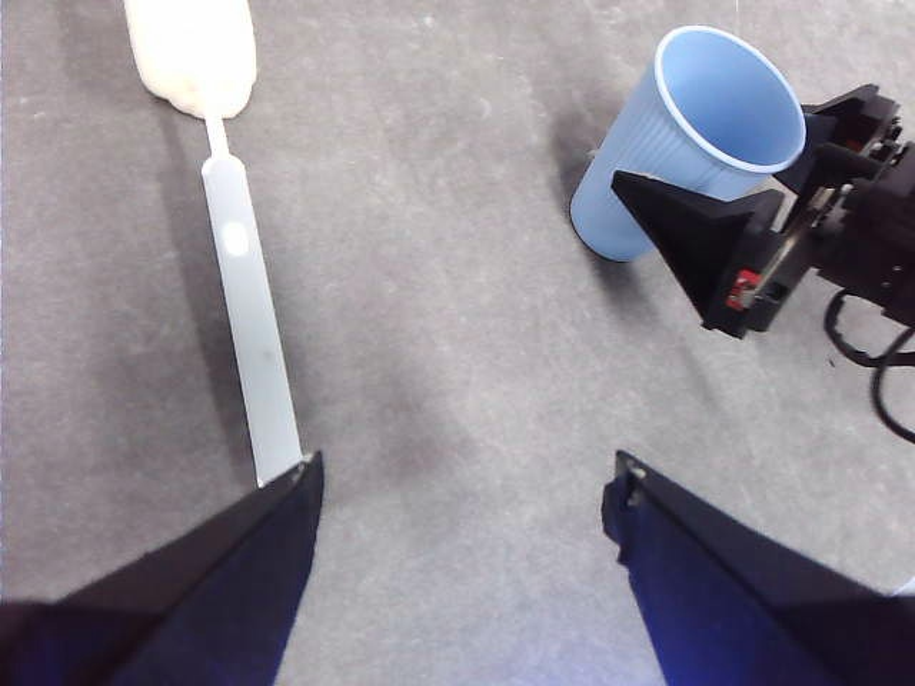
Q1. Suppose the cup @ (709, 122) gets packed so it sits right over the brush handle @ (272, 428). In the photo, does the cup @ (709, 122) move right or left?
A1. Left

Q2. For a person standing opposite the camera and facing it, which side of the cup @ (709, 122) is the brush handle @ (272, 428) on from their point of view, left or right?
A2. Right

